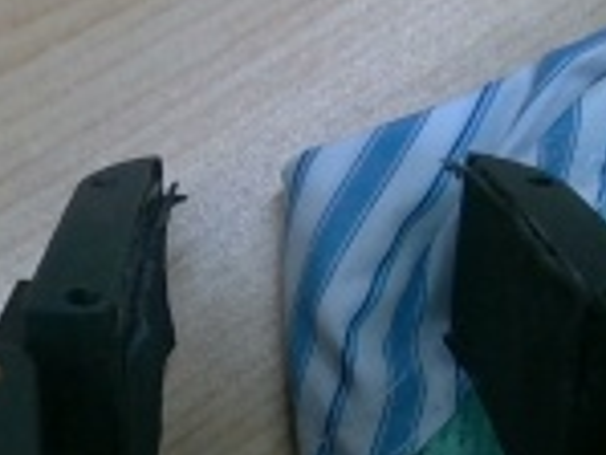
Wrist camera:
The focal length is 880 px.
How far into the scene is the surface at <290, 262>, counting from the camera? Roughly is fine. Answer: 11 centimetres
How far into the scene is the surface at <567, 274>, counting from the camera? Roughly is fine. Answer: 7 centimetres
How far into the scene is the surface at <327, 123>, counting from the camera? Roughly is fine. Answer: 12 centimetres
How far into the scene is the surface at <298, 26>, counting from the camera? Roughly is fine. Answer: 13 centimetres
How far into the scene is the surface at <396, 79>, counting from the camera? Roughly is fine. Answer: 13 centimetres
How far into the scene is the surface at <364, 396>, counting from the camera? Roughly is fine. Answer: 10 centimetres
